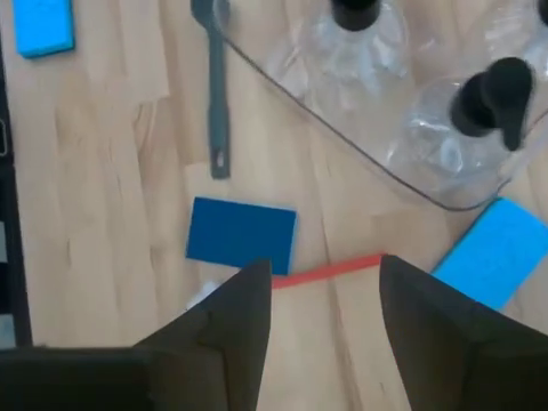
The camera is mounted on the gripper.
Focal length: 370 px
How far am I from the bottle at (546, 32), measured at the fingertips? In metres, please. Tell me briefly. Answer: Roughly 0.203 m.
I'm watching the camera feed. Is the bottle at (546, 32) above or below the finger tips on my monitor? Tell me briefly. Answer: In the shot, the bottle at (546, 32) is above the finger tips.
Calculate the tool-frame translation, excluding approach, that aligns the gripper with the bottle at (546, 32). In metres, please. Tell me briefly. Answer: Move the gripper 0.132 m right and 0.076 m up.
